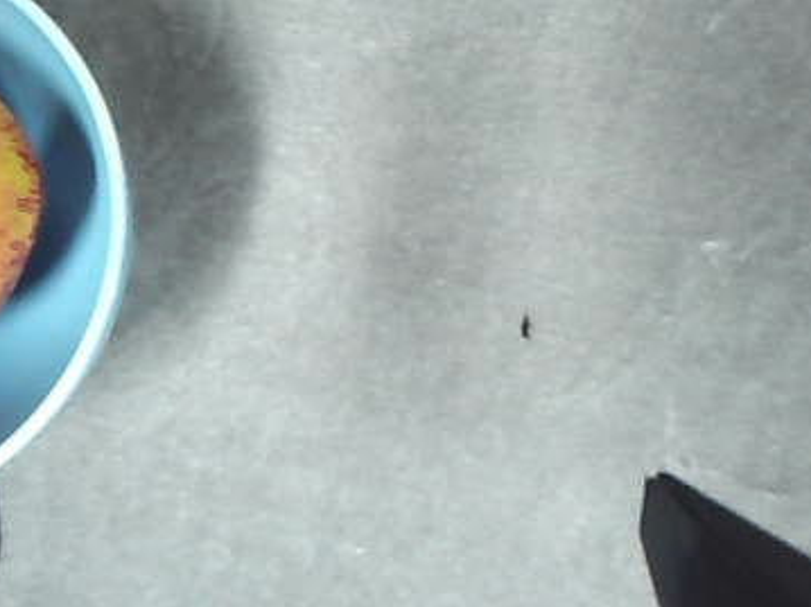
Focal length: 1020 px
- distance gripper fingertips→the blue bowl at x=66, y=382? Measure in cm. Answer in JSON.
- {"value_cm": 8.8}
